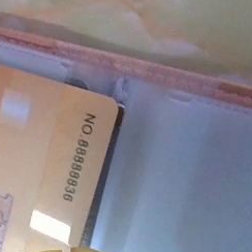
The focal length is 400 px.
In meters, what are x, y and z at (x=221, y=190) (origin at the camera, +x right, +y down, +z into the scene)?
(0.024, 0.016, 0.108)

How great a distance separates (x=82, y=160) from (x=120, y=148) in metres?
0.01

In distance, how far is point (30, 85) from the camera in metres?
0.11

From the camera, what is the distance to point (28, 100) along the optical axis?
0.375 feet

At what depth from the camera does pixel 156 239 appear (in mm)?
112

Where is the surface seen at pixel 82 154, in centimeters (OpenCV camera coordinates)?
(-1.3, 0.8, 11.3)

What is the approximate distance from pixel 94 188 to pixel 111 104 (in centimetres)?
2.4

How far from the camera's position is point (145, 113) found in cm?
10.9

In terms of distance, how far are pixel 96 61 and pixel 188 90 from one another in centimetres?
2.6

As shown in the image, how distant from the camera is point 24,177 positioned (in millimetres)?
117

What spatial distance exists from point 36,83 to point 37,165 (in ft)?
0.08

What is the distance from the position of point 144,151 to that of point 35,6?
0.05m

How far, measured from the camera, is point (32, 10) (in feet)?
0.37

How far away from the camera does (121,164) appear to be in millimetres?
111

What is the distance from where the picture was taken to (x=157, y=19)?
0.353 ft

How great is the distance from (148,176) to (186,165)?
10 mm

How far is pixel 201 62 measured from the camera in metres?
0.11

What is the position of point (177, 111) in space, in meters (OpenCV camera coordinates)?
(0.013, -0.004, 0.108)
